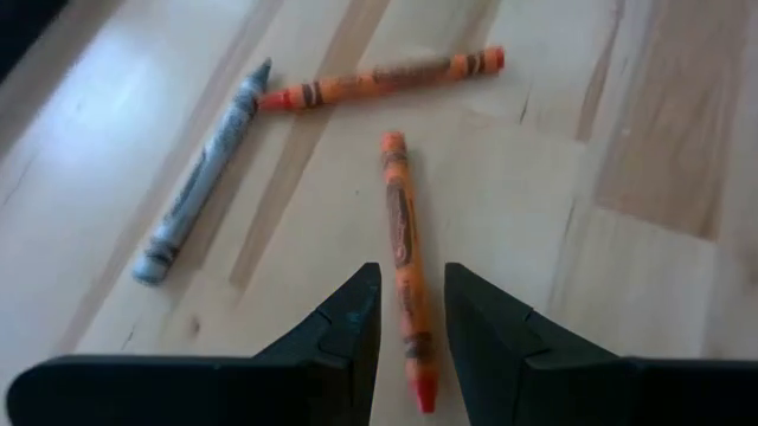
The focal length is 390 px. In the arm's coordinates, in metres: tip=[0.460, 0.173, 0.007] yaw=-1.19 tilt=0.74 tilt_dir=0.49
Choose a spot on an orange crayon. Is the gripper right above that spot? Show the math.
Orange crayon: pixel (403, 241)
Where the gripper would land: (417, 288)
Error right in the picture ≈ -0.004 m
Error up in the picture ≈ 0.014 m
Picture right, in the arm's axes = (cos(yaw), sin(yaw)) = (cos(-1.19), sin(-1.19)) = (0.372, -0.928)
Picture up, in the arm's axes = (-sin(yaw), cos(yaw)) = (0.928, 0.372)
Move = error right · picture right + error up · picture up = -0.004 · (0.372, -0.928) + 0.014 · (0.928, 0.372) = (0.012, 0.009) m
Goal = tip + move = (0.460, 0.173) + (0.012, 0.009) = (0.472, 0.182) m
Length of the move = √(0.012² + 0.009²) = 0.015 m
Lined up (within 0.02 m)? 0.015 < 0.02, so yes
